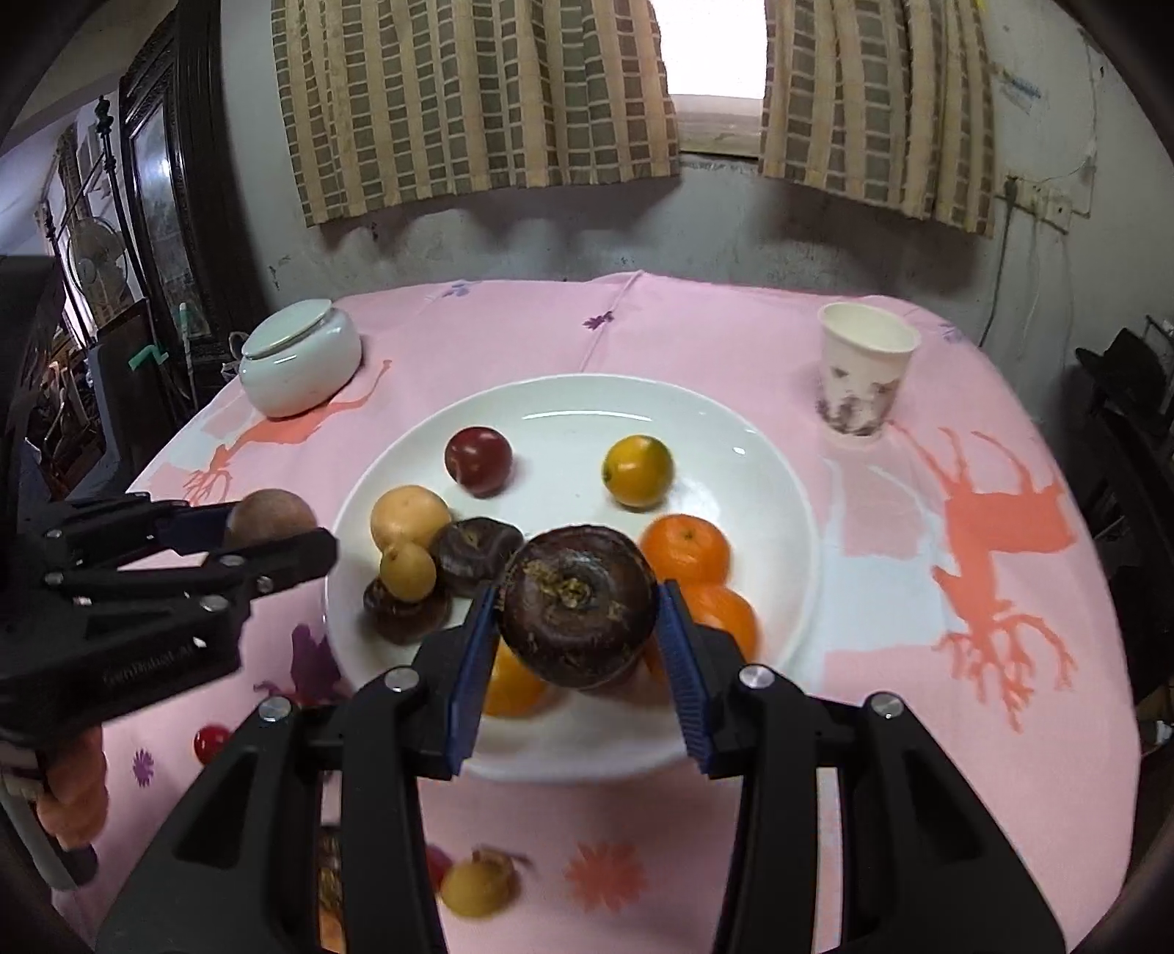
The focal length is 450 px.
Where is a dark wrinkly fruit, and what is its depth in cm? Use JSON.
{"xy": [577, 601], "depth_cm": 10.5}
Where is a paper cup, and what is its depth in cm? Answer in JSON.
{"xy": [870, 346], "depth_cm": 21.9}
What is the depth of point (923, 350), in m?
0.343
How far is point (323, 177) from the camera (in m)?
0.805
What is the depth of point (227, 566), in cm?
9.6
